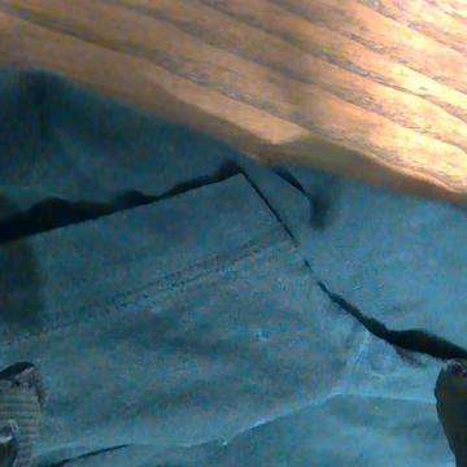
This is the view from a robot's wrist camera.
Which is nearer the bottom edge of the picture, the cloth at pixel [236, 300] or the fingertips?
The fingertips are closer to the bottom edge than the cloth at pixel [236, 300].
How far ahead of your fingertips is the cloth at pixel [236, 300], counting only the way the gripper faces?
Along the tool axis, the cloth at pixel [236, 300] sits beyond the tool tip by 0.045 meters.
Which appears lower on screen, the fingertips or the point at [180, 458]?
In the picture, the point at [180, 458] appears lower than the fingertips.
